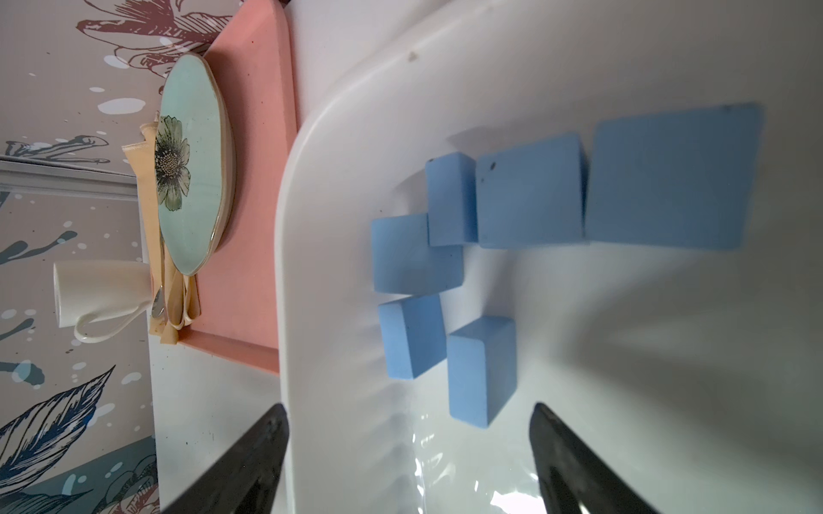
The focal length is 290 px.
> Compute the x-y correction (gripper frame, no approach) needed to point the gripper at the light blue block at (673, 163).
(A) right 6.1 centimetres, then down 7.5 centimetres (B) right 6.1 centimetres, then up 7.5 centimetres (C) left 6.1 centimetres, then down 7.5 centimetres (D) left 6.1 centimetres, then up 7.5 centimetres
B
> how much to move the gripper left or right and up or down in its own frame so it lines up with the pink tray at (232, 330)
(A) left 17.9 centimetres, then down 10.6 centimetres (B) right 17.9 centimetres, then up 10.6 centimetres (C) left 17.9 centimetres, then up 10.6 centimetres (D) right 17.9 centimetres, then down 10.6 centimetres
A
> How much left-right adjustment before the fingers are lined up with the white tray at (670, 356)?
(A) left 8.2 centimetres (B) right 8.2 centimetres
B
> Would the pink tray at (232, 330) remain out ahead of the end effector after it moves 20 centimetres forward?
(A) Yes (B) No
B
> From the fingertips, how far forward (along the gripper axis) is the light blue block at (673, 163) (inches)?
0.3 inches
